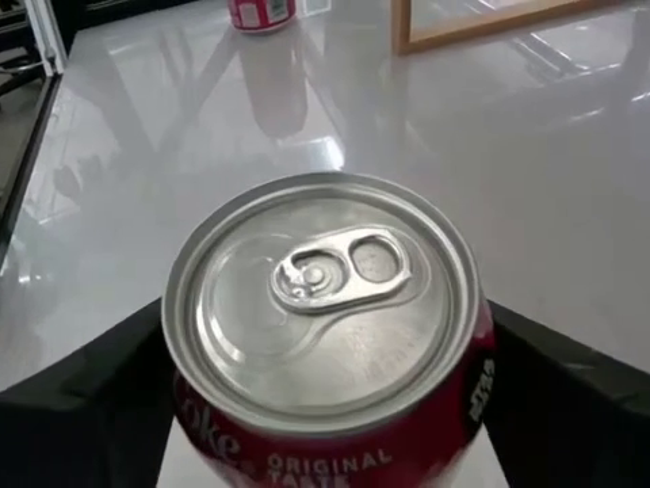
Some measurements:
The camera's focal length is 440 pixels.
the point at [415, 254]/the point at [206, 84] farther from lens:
the point at [206, 84]
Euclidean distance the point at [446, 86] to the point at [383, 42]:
9 cm
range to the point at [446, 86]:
34 cm
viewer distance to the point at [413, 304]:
7 cm
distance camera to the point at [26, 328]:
23 cm
